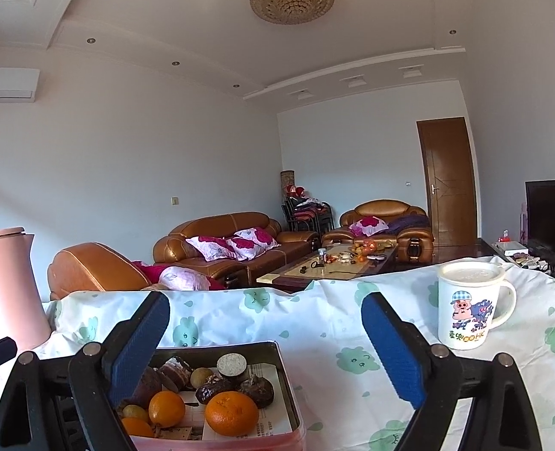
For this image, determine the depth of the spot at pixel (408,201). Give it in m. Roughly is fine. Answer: around 4.0 meters
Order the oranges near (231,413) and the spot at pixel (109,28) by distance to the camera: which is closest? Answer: the oranges near (231,413)
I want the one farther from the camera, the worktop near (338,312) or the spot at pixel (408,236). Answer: the spot at pixel (408,236)
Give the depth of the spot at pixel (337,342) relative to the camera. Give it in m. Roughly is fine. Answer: around 0.3 meters
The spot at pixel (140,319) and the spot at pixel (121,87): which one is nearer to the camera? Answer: the spot at pixel (140,319)
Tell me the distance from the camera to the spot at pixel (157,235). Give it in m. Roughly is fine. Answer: around 2.7 meters
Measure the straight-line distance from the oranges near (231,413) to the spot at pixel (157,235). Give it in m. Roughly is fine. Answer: around 2.9 meters
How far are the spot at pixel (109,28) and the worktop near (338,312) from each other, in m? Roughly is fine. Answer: around 3.1 meters
